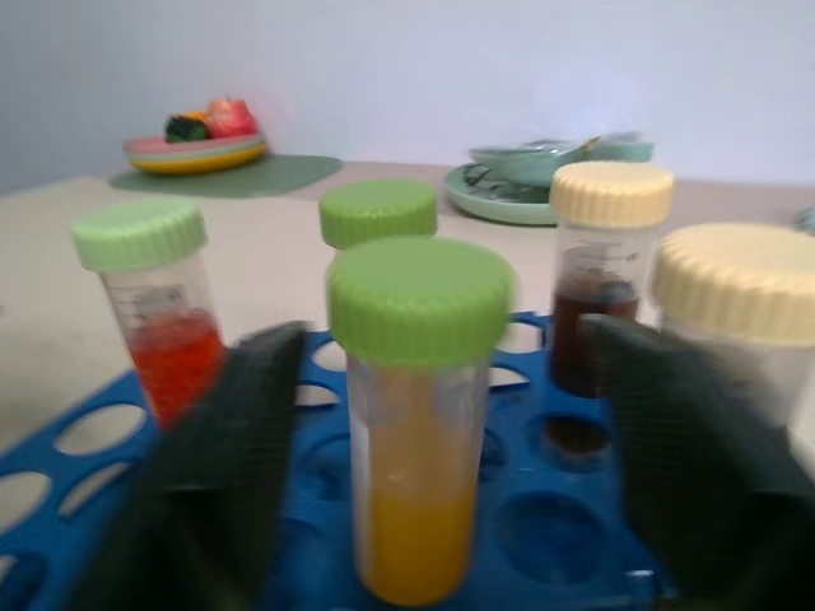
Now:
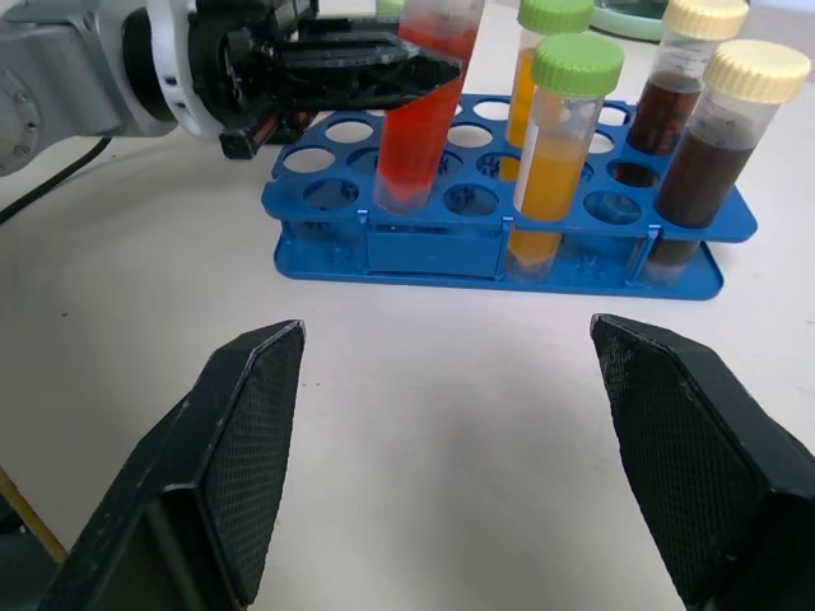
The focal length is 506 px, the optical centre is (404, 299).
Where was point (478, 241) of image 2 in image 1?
out of view
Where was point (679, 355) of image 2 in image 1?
on the gripper
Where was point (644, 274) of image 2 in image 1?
out of view
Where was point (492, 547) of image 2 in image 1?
out of view
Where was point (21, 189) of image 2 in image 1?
out of view
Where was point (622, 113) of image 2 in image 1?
[532, 329]
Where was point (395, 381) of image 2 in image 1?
out of view
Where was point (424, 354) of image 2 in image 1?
out of view
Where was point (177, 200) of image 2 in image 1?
out of view
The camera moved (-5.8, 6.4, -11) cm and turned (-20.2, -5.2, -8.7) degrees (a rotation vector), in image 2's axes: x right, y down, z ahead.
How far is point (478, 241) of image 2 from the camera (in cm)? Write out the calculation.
Same point in image 1: out of view, so can't triangulate
Depth by eye: about 24.6 cm
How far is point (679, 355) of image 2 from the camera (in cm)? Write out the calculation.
Same point in image 1: it moves with the camera, so can't triangulate
Depth by eye: about 7.5 cm
